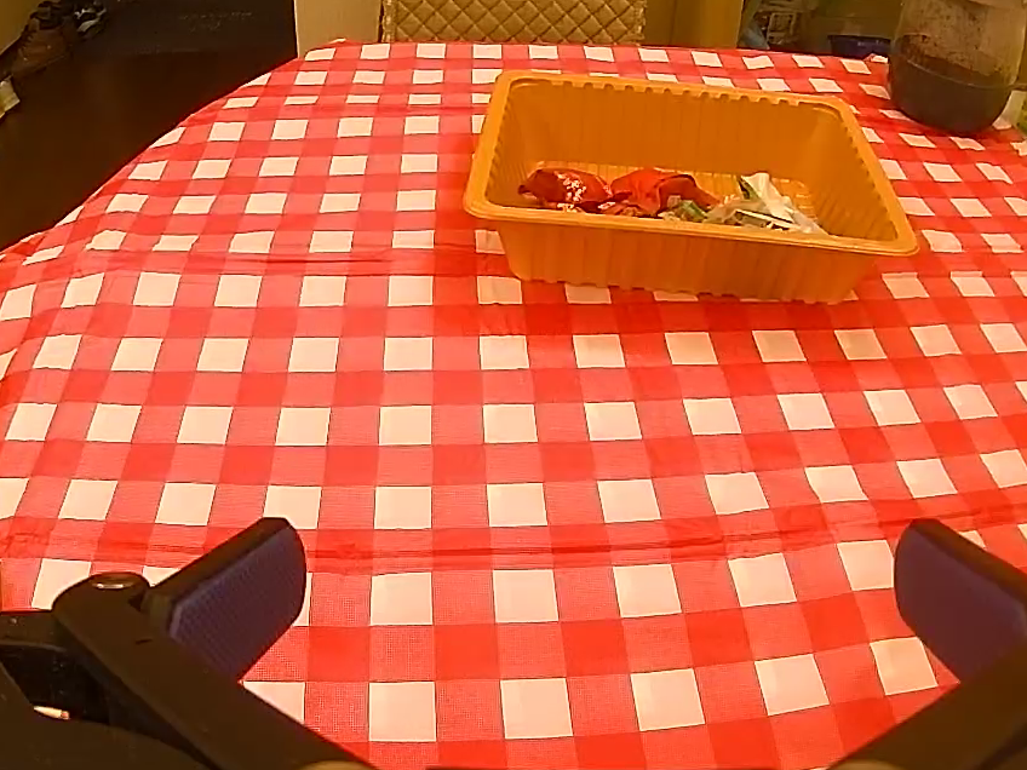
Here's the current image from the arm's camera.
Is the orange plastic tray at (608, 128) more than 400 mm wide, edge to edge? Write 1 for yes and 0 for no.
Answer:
0
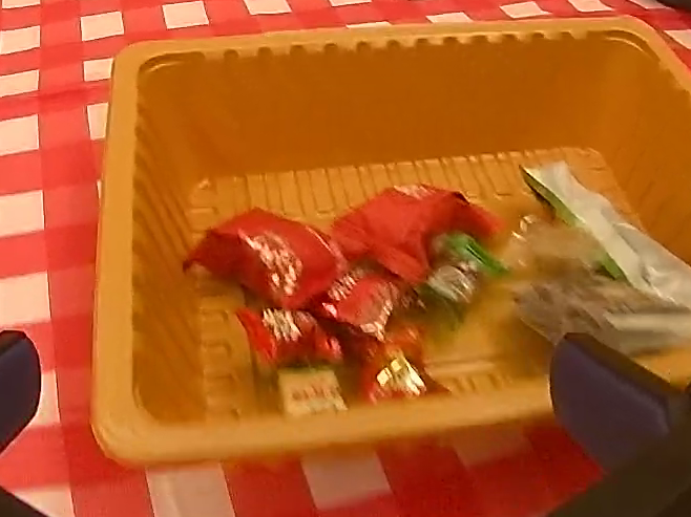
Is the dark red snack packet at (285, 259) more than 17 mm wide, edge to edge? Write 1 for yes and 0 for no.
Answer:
1
